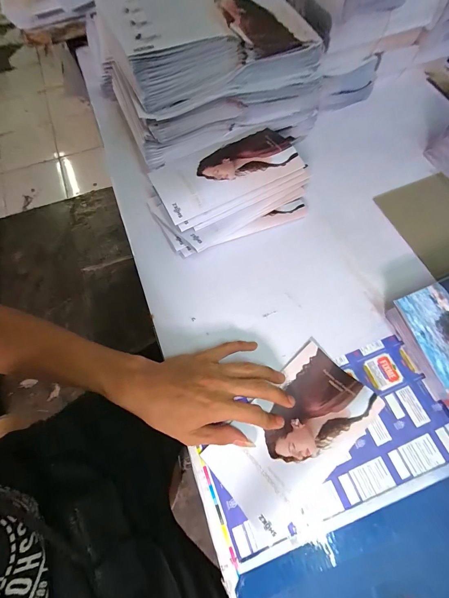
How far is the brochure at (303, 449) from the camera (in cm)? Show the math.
Opposite edges: (357, 380), (236, 504)
Real size ≈ 18.0 cm
Apparent size = √((357 − 236)² + (504 − 380)²) = 173 px
Focal length ≈ 290 px
Depth = focal length × real size ÷ apparent size = 290 × 18.0 ÷ 173 = 30.2 cm
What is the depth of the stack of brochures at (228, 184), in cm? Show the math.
Opposite edges: (154, 218), (306, 164)
Real size ≈ 21.4 cm
Apparent size = √((306 − 154)² + (218 − 164)²) = 161 px
Depth = focal length × real size ÷ apparent size = 290 × 21.4 ÷ 161 = 38.5 cm
